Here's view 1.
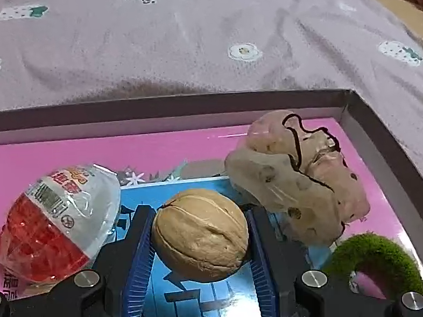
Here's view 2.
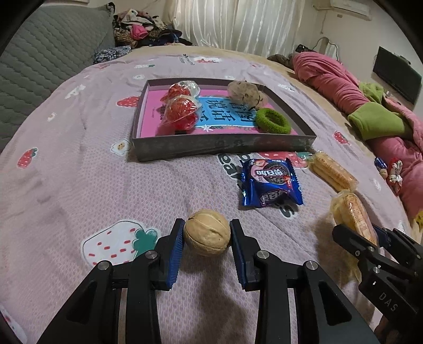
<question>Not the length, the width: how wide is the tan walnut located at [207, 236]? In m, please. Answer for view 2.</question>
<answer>0.031 metres</answer>
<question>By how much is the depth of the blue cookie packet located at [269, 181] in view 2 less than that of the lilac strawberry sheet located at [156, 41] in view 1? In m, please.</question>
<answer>0.174 metres</answer>
